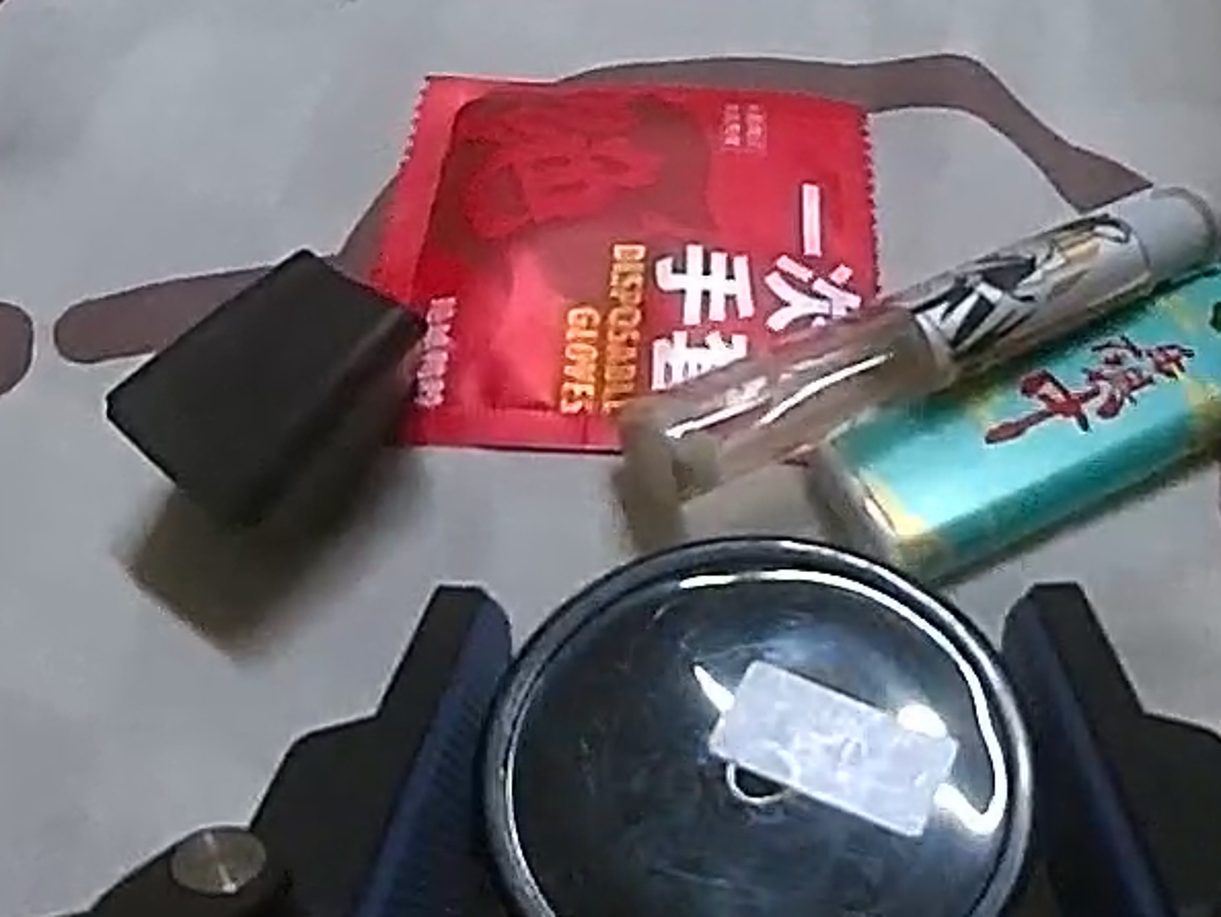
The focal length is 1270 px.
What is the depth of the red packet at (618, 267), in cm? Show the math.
Actual size ≈ 6.3 cm
Opposite edges: (381, 257), (874, 279)
Size in pixels = √((874 − 381)² + (279 − 257)²) = 493 px
Distance from the camera = focal length × actual size / size in pixels = 1270 × 6.3 / 493 = 16.2 cm
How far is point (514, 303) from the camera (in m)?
0.153
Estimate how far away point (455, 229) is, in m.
0.161
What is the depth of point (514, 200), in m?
0.164
